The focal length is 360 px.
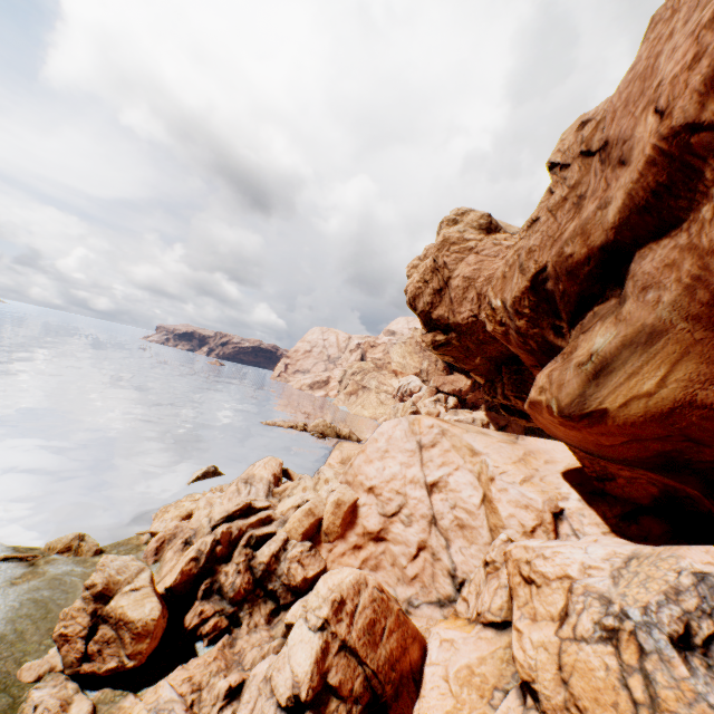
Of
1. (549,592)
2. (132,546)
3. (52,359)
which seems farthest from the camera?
(52,359)

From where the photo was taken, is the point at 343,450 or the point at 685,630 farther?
the point at 343,450

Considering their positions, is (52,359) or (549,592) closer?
(549,592)

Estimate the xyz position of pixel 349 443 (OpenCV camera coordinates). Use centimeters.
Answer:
(-44, 528, 2178)

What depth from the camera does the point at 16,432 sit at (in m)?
32.2

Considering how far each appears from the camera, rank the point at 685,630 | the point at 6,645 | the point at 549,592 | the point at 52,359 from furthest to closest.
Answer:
1. the point at 52,359
2. the point at 6,645
3. the point at 549,592
4. the point at 685,630

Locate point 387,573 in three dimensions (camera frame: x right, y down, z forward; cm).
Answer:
(127, 896, 1474)

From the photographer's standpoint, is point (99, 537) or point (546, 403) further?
point (99, 537)

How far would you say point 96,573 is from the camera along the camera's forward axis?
41.1 feet

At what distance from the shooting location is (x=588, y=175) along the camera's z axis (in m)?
11.5

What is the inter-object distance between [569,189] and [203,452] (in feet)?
127

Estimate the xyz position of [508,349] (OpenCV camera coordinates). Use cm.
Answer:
(1863, -89, 4400)

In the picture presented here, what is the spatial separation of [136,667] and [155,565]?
543 cm

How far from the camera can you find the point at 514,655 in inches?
354

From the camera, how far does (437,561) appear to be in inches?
554

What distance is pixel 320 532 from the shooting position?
1598 centimetres

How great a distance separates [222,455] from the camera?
38719 millimetres

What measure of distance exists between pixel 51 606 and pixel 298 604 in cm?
1006

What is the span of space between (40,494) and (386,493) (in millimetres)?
23052

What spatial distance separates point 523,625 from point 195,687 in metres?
9.97

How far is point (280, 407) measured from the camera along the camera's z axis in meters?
79.9

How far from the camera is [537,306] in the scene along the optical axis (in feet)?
41.1

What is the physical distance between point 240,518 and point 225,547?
1.33m
